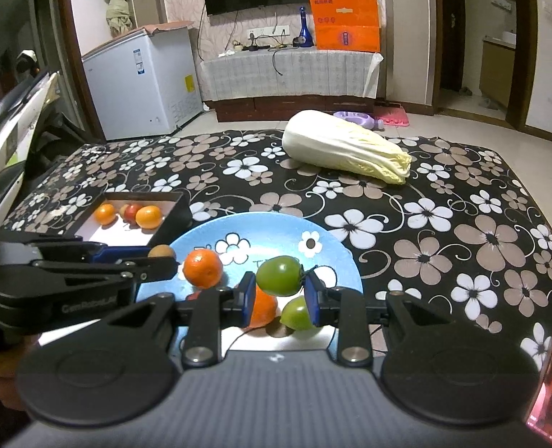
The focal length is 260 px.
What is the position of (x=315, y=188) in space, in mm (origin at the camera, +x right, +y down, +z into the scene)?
(57, -51, 380)

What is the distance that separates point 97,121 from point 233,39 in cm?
139.2

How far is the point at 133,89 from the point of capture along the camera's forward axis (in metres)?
1.60

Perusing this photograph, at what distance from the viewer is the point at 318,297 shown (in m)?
0.10

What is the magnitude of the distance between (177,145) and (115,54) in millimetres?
1661

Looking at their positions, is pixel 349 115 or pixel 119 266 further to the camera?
pixel 349 115

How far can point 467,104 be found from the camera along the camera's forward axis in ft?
6.37

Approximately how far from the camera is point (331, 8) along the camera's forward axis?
1.16 metres

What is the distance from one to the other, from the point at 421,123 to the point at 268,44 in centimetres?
131.9

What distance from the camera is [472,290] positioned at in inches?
8.58

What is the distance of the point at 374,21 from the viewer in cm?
112.9

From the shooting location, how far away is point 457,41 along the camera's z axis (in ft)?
6.47

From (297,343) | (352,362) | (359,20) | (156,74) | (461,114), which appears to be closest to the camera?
(352,362)

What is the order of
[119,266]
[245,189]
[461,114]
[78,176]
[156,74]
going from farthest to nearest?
1. [461,114]
2. [156,74]
3. [78,176]
4. [245,189]
5. [119,266]

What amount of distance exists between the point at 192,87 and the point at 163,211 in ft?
6.68

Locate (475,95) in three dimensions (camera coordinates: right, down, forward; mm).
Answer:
(2436, -1540, 2283)

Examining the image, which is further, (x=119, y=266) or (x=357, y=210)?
(x=357, y=210)

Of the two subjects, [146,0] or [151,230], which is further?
[146,0]

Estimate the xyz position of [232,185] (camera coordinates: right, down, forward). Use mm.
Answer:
(-67, -59, 405)

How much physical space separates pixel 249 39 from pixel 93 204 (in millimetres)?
2017

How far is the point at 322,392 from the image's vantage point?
0.150 feet

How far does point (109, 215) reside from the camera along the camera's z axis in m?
0.35

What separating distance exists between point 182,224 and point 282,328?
0.19 m
